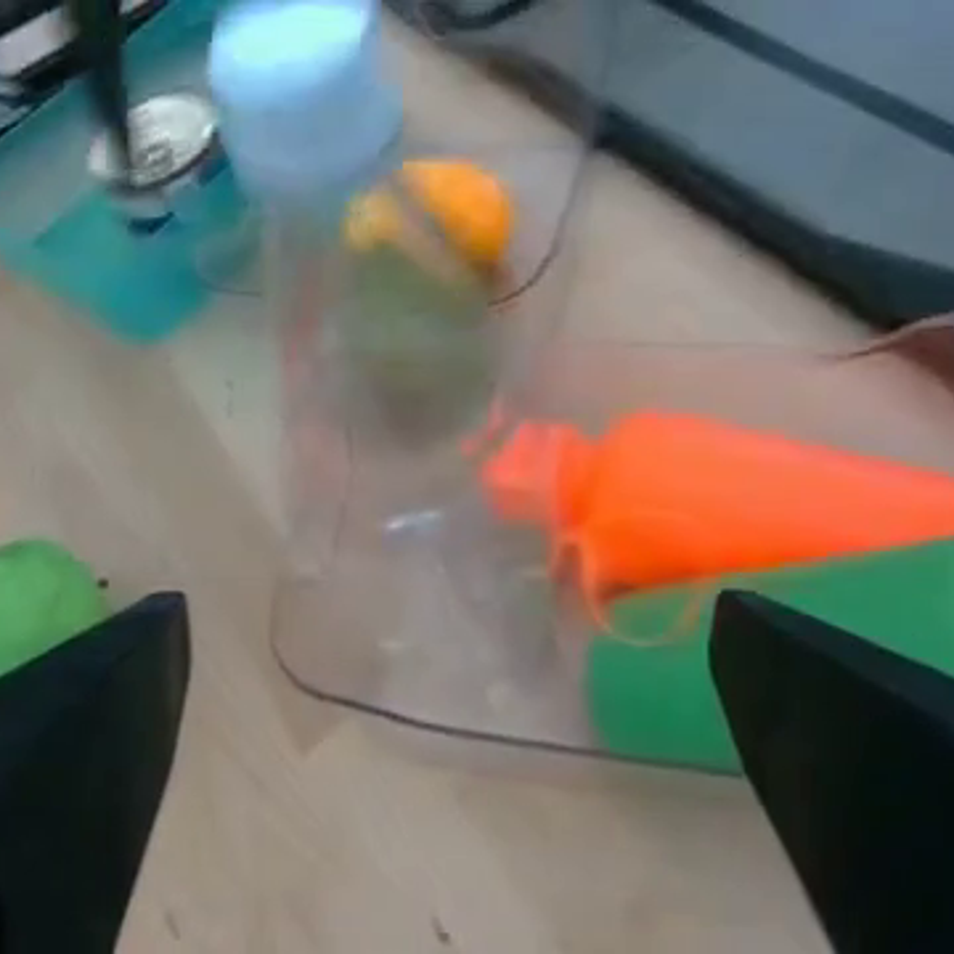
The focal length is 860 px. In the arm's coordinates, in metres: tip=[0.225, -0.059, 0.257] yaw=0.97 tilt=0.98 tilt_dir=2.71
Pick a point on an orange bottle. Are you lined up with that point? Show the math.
Orange bottle: pixel (687, 499)
Where the gripper would land, going straight down: (565, 910)
Offset right in the picture ~ 0.066 m
Offset up in the picture ~ 0.134 m
Picture right, in the arm's axes = (cos(yaw), sin(yaw)) = (cos(0.97), sin(0.97)) = (0.565, 0.825)
Picture up, in the arm's axes = (-sin(yaw), cos(yaw)) = (-0.825, 0.565)
Move = offset right * picture right + offset up * picture up = 0.066 * (0.565, 0.825) + 0.134 * (-0.825, 0.565) = (-0.073, 0.130) m
New position = tip + move = (0.225, -0.059) + (-0.073, 0.130) = (0.152, 0.071) m
Distance to move = sqrt((-0.073)**2 + 0.130**2) = 0.149 m
Lined up (within 0.02 m)? 0.149 >= 0.02, so no
